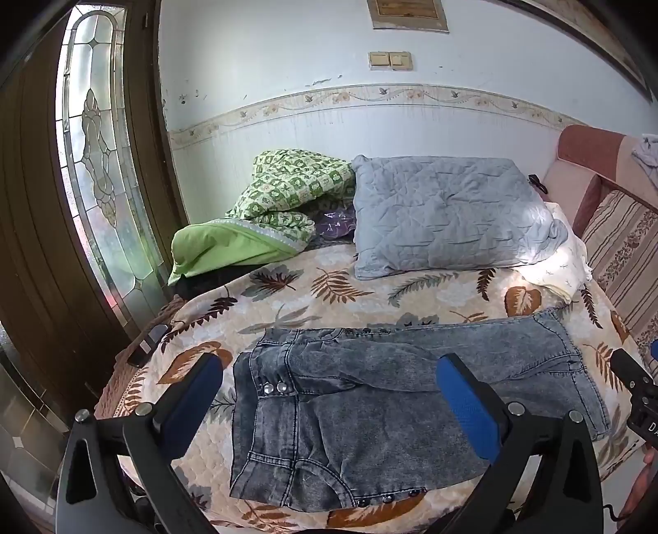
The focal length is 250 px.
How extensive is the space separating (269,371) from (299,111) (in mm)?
983

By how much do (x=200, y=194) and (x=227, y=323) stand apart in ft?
2.941

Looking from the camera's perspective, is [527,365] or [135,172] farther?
[135,172]

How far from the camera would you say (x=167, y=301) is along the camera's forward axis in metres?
1.002

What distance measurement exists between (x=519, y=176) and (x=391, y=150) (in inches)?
20.33

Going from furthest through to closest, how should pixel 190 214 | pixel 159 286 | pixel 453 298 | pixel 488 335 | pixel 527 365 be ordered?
pixel 190 214
pixel 159 286
pixel 453 298
pixel 488 335
pixel 527 365

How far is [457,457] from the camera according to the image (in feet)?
0.756

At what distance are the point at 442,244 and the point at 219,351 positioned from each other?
1.886ft

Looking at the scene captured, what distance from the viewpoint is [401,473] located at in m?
0.228

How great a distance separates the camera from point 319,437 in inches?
11.20

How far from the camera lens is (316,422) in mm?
304

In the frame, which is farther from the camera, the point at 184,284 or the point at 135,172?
the point at 135,172

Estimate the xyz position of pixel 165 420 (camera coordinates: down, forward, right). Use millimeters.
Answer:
(46, 63, -54)

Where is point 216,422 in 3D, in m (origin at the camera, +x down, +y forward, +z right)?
(0.221, 0.327, -0.177)

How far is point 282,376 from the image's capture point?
35.7cm

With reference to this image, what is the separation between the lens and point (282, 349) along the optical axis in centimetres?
38.8

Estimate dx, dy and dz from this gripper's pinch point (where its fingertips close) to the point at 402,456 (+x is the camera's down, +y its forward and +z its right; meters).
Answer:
(0.178, 0.117, 0.092)

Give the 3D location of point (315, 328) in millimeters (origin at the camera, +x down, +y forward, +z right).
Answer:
(93, 508, -25)

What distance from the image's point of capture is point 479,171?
623 millimetres

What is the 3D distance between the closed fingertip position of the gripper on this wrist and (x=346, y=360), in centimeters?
23.1

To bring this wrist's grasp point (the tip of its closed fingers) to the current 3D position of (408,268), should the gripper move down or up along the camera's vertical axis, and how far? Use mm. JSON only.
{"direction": "up", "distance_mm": 73}

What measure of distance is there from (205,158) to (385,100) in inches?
33.83

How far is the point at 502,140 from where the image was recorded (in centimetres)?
76.8

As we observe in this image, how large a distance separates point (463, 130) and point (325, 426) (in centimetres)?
111.2

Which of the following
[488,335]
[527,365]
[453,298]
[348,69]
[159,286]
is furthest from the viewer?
[159,286]

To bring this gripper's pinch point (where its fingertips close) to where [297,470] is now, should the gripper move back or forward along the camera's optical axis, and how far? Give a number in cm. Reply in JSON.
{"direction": "forward", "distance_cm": 12.4}
